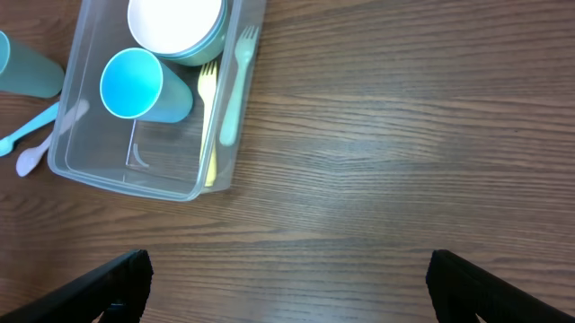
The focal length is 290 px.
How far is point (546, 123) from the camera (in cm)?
29.5
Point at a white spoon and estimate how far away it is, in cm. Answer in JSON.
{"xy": [30, 156], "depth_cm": 43.6}
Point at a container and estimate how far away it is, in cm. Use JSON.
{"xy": [132, 157], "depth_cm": 39.9}
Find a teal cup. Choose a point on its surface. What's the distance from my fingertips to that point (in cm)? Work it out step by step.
Where the fingertips would meet: pixel (284, 267), depth ≈ 9.5 cm
Teal cup: pixel (30, 74), depth ≈ 39.0 cm
Forward = object depth - fingertip depth = 39.0 - 9.5 = 29.5 cm
Right of the fingertips ≈ -34.3 cm
Down from the fingertips ≈ -15.0 cm
Total distance = sqrt(forward^2 + right^2 + down^2) = sqrt(29.5^2 + (-34.3)^2 + (-15.0)^2) = 47.7 cm
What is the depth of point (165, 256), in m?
0.375
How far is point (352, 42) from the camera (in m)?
0.350
